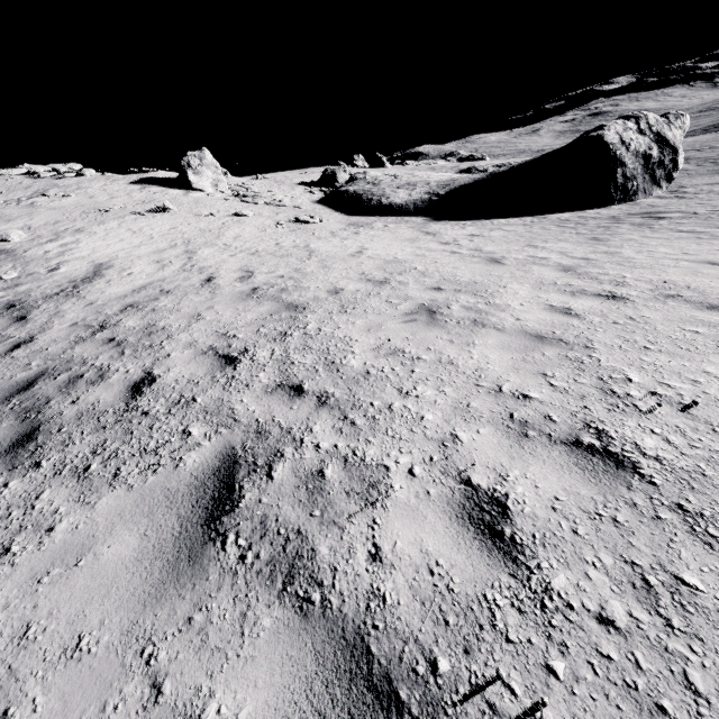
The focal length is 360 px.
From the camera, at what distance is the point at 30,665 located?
1886mm

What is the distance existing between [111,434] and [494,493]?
3.60 meters

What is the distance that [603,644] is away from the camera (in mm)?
1689

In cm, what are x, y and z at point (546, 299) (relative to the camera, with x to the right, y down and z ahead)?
(306, -98, 588)

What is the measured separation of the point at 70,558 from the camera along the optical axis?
241cm

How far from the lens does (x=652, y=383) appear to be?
11.3ft

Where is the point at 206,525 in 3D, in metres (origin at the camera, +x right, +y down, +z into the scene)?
(-1.08, 1.16, 2.52)

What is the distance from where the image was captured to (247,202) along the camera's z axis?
2594cm

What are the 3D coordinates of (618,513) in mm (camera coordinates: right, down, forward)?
(1614, 963, 2240)

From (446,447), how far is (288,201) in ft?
97.1

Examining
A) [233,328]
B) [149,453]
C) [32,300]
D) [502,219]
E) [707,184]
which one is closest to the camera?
[149,453]

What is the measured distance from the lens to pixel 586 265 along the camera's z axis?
7.65m

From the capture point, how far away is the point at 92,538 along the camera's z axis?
8.31ft

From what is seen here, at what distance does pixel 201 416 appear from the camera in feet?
12.1

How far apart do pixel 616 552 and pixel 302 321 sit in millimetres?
4834

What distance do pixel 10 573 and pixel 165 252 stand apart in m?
13.5

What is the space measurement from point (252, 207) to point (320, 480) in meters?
25.9

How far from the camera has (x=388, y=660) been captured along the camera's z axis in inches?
68.2

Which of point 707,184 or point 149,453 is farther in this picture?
point 707,184

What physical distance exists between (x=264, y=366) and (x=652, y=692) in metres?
4.05

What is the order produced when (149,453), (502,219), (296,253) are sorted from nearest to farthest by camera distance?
1. (149,453)
2. (296,253)
3. (502,219)

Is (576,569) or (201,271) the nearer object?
(576,569)

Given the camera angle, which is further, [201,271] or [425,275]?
[201,271]
